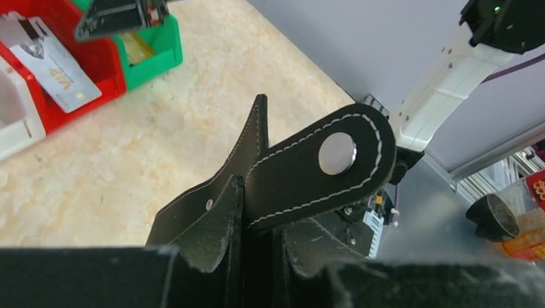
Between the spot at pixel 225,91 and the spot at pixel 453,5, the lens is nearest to the spot at pixel 225,91.
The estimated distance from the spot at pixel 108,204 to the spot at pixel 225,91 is 29.1 centimeters.
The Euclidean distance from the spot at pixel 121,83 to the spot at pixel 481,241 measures 83.5 centimeters.
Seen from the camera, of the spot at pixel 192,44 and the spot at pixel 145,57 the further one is the spot at pixel 192,44.
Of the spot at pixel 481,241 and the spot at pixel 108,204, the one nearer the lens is the spot at pixel 108,204.
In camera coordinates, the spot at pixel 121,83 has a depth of 45.8 centimeters.
